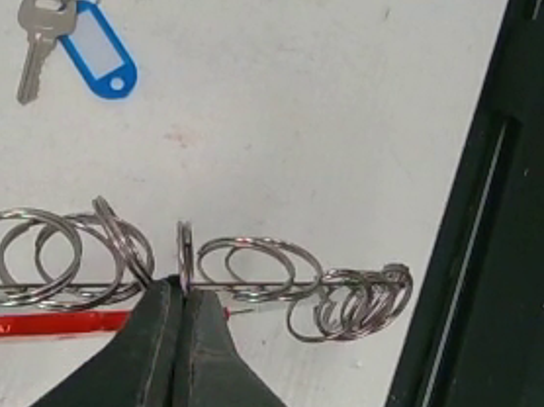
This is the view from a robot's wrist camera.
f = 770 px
The blue-tagged key at (94, 49), length end to end, in centimetres? -> About 4.1 cm
The blue-tagged key at (94, 49): how wide, in centimetres? -> About 2.2 cm
At what distance from the camera does the blue-tagged key at (94, 49) appear, in centimetres? -> About 33.4 cm
